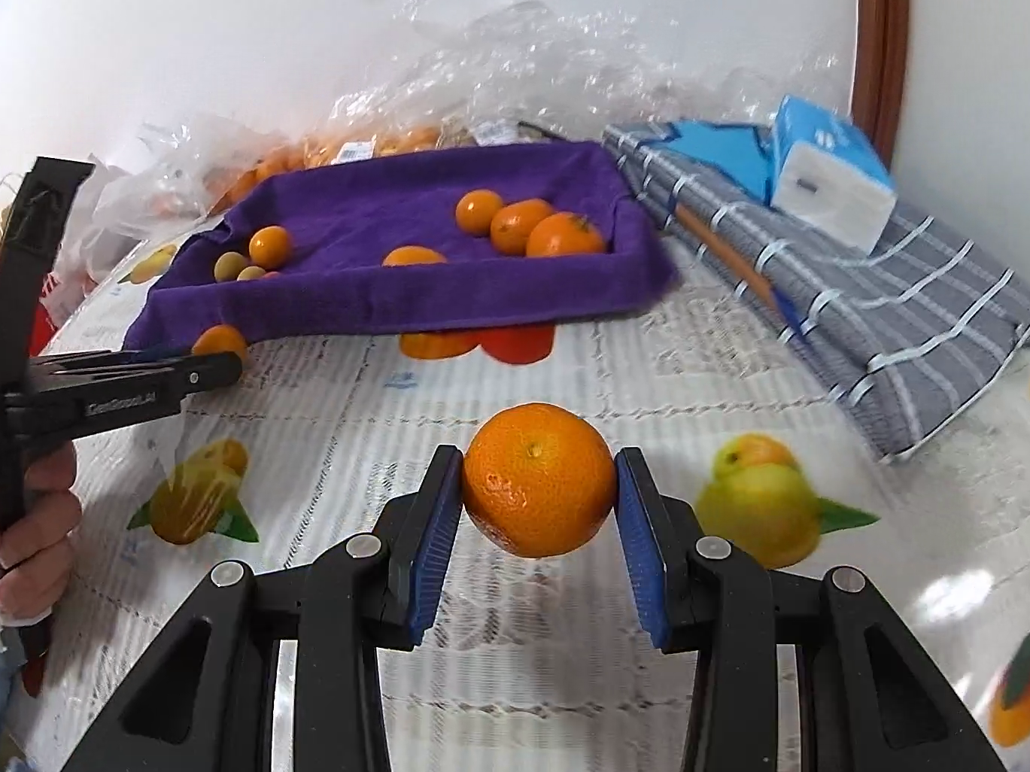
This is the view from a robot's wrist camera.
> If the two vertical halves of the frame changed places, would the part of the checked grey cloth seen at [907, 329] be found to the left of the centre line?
yes
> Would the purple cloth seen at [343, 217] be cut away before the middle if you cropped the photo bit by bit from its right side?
no
